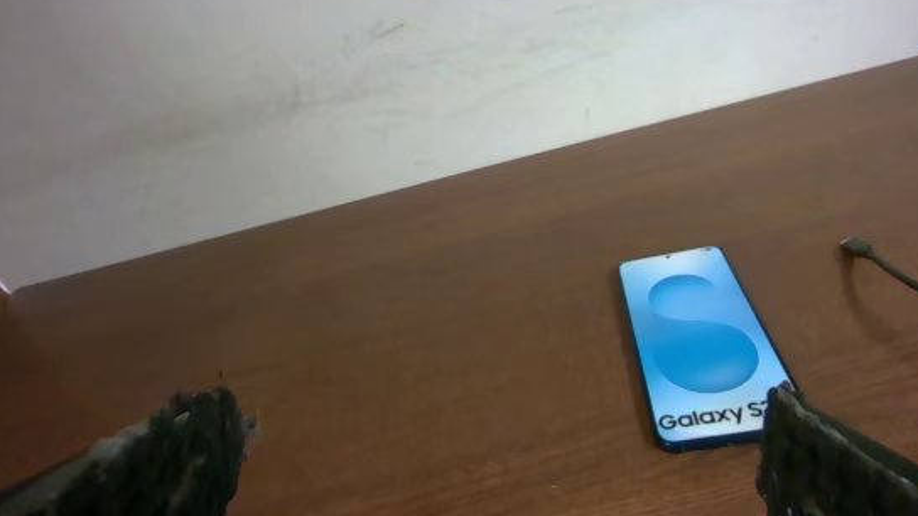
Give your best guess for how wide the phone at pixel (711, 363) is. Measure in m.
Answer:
0.075
